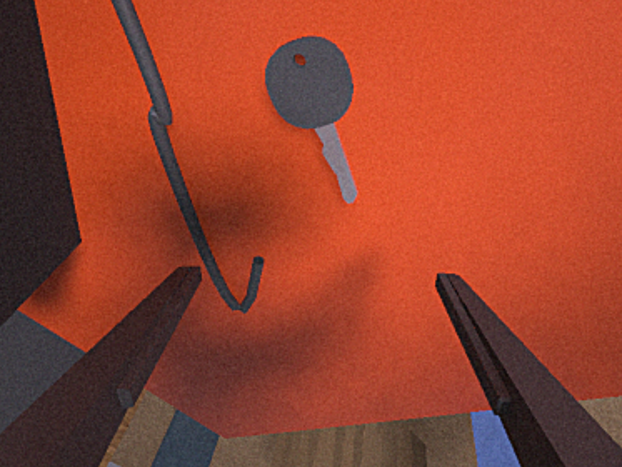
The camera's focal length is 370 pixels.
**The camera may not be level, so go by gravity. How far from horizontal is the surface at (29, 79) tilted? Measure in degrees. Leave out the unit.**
90

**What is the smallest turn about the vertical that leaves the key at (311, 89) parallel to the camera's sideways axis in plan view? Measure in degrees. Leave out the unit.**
69

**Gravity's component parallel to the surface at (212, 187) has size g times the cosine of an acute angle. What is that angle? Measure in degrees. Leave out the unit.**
90

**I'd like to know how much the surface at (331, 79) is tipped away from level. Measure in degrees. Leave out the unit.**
0

